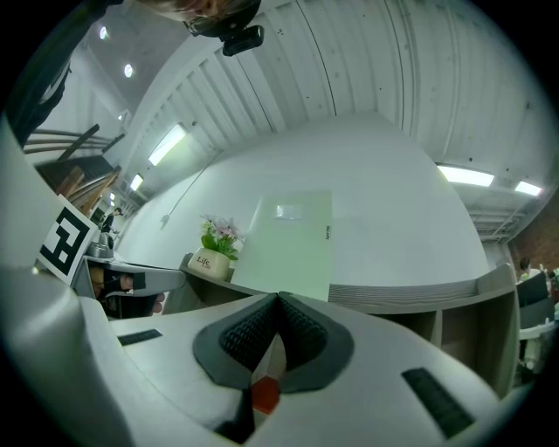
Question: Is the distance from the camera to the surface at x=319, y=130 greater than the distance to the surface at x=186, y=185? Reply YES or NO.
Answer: NO

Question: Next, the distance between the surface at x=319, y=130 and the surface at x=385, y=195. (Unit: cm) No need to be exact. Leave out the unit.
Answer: 93

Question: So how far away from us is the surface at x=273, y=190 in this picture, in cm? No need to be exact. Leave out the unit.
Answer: 68

